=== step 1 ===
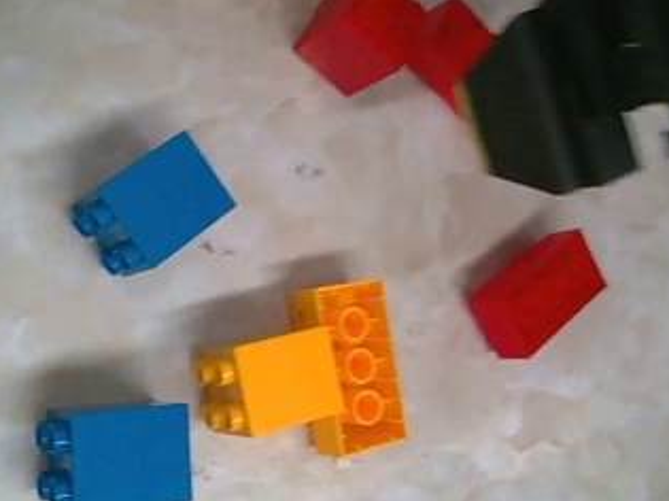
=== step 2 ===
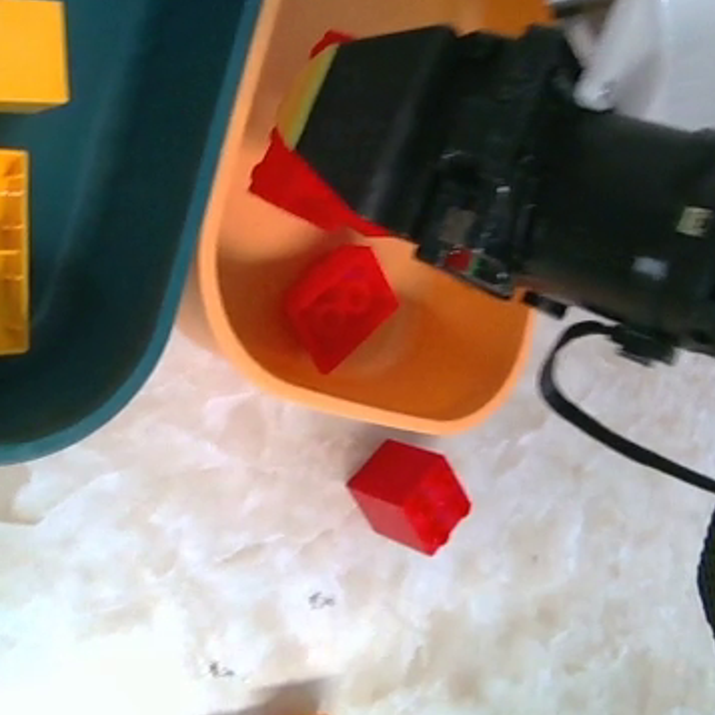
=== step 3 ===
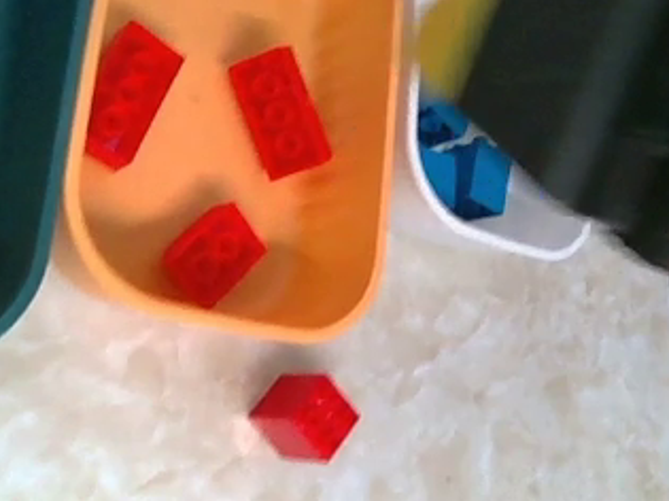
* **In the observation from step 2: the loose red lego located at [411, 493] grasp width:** 48 mm
